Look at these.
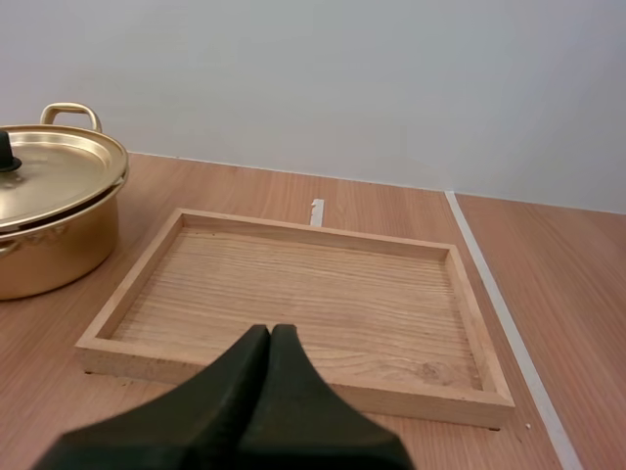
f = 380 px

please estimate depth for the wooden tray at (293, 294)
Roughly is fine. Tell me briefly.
The camera is 298 millimetres from the wooden tray at (293, 294).
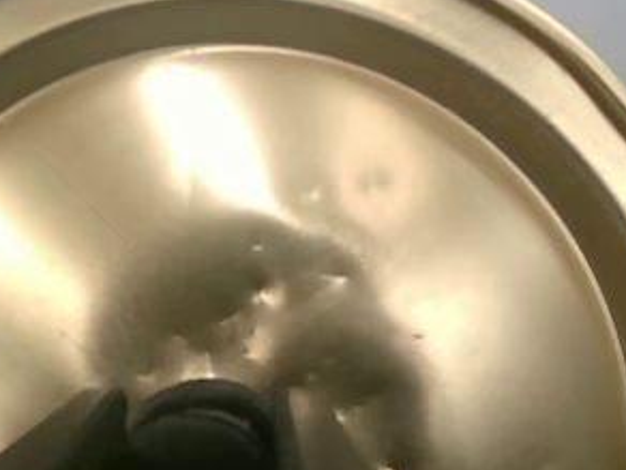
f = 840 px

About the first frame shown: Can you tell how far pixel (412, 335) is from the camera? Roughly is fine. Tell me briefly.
It's roughly 276 millimetres from the lens.
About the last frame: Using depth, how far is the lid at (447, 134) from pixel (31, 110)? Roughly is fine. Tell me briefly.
It comes to 74 millimetres.
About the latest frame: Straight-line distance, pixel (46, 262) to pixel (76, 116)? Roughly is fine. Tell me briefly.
Estimated: 26 millimetres.
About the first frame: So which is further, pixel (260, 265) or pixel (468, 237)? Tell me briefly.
Pixel (468, 237) is farther.
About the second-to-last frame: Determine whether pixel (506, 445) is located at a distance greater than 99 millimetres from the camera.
Yes
